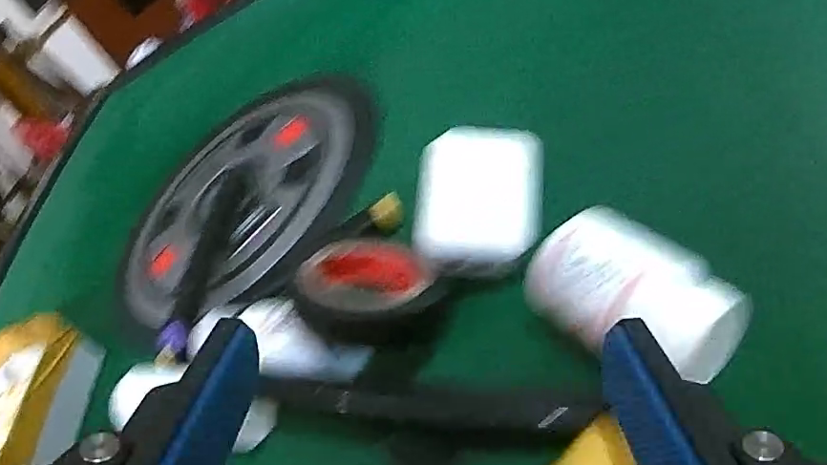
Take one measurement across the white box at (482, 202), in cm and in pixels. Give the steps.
Real size ≈ 4.5 cm
Opposite edges: (415, 199), (541, 206)
Apparent size = sqrt((541 - 415)^2 + (206 - 199)^2) = 126 px
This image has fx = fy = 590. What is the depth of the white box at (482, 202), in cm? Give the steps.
Distance from the camera = focal length * real size / apparent size = 590 * 4.5 / 126 = 21.1 cm
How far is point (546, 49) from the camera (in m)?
0.31
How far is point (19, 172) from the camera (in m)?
2.64
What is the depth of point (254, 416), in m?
0.21
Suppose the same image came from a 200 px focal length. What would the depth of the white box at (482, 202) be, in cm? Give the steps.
Distance from the camera = focal length * real size / apparent size = 200 * 4.5 / 126 = 7.1 cm
